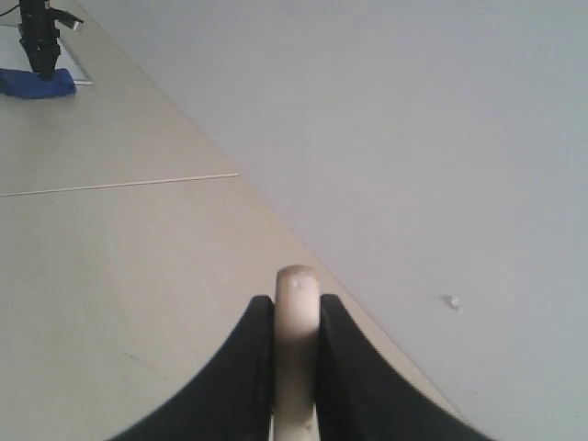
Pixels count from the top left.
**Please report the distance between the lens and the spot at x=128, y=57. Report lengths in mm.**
About 1371 mm

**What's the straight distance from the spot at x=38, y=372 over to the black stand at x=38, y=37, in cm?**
About 68.9 cm

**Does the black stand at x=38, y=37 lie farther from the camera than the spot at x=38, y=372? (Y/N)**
Y

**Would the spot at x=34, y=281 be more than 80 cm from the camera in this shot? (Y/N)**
N

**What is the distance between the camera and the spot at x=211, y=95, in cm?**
About 102.8 cm

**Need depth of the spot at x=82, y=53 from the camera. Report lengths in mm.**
About 1292 mm

